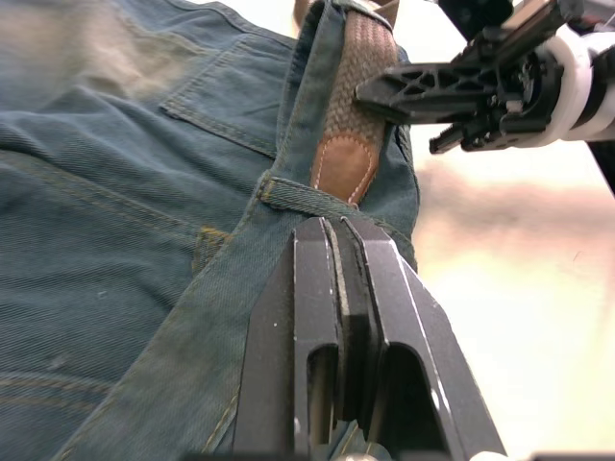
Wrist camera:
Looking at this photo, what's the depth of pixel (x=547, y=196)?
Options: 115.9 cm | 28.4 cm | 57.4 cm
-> 28.4 cm
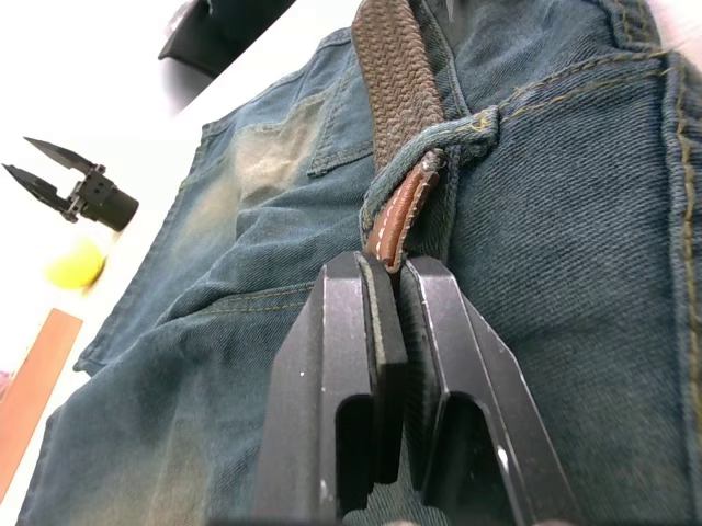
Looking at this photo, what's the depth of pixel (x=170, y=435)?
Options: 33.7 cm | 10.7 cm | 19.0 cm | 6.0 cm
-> 19.0 cm
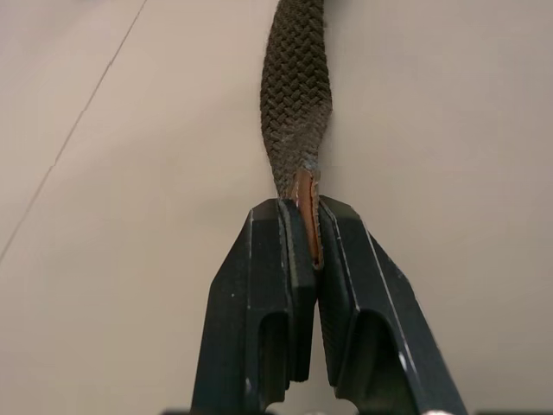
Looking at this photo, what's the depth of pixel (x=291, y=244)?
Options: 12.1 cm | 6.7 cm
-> 6.7 cm
